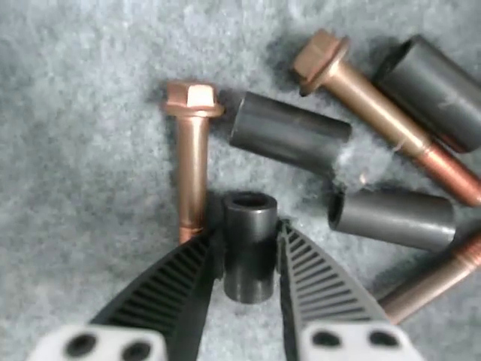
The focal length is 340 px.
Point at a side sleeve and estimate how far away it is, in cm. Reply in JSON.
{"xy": [394, 218], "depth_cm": 10.2}
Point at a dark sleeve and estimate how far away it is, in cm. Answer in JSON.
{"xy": [249, 259], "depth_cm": 10.7}
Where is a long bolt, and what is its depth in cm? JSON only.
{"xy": [376, 105], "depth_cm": 9.8}
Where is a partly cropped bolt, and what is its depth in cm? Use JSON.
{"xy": [432, 282], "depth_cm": 11.4}
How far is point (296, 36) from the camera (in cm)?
10.4
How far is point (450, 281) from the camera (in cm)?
11.2
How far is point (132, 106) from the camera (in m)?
0.115
